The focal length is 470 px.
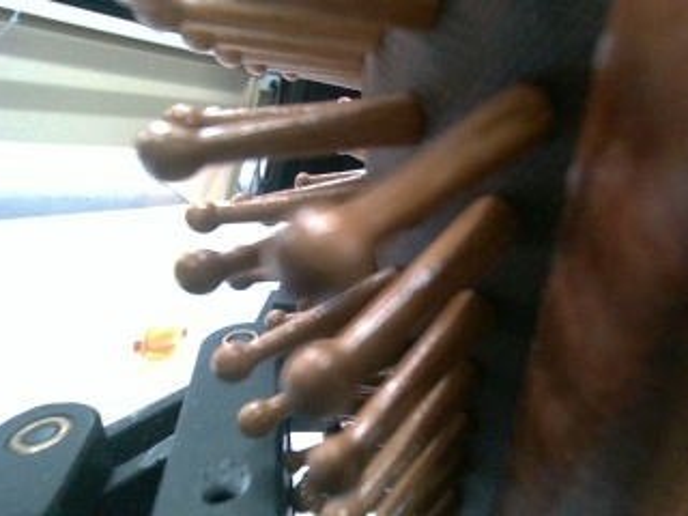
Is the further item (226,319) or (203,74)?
(203,74)

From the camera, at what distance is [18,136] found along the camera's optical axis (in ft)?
4.489

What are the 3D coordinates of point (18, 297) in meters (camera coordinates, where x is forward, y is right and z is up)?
(0.349, -0.228, -0.028)

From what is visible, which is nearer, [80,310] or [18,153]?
[80,310]

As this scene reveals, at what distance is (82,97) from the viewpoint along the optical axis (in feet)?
4.686

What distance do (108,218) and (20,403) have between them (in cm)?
25.8

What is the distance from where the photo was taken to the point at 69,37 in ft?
4.396

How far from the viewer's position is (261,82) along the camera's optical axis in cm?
177.1

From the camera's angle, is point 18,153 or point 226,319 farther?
point 18,153

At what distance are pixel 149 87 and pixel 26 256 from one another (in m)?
1.312

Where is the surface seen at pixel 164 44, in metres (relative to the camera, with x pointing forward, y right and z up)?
(1.506, -0.555, 0.668)

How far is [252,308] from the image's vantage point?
415mm

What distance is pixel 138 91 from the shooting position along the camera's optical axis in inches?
60.09

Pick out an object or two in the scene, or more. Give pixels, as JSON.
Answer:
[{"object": "wooden bristle pins", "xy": [362, 323]}]

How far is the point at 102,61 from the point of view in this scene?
4.655ft

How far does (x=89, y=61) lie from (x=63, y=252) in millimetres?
1231

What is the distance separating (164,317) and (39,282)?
0.093m

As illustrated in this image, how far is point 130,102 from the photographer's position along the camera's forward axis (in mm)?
1520
